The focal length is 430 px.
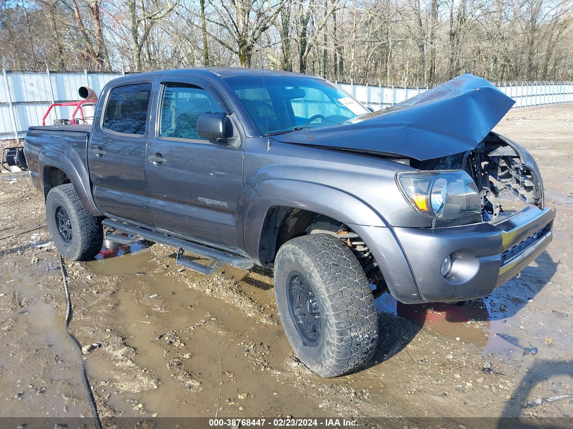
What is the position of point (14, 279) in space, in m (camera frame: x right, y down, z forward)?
(-2.84, 0.68, 4.47)

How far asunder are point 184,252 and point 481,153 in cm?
282

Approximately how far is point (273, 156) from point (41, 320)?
249 cm

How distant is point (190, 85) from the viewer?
347 centimetres

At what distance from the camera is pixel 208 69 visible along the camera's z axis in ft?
11.5

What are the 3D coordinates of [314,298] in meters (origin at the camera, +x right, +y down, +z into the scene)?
(0.18, 0.54, 2.76)

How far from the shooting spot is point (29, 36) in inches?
947

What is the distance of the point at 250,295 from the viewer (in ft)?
12.9

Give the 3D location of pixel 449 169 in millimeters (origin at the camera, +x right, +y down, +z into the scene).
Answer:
(1041, -290, 2738)

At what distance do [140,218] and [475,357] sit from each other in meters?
3.00

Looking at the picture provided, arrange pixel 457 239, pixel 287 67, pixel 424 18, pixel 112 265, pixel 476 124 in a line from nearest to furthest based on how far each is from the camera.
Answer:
pixel 457 239, pixel 476 124, pixel 112 265, pixel 287 67, pixel 424 18

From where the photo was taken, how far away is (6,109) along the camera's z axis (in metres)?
14.3

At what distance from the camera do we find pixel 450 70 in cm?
3553

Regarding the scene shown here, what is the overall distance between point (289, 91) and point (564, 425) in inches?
113

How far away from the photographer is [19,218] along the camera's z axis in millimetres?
6637

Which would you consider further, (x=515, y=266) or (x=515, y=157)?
(x=515, y=157)

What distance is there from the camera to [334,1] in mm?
18516

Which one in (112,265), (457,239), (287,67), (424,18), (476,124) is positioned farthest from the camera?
(424,18)

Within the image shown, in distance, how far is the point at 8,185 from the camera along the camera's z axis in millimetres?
8953

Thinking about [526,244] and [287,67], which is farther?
[287,67]

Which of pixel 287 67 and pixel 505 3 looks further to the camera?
pixel 505 3

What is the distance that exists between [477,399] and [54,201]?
4.55m

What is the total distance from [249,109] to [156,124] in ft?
3.22
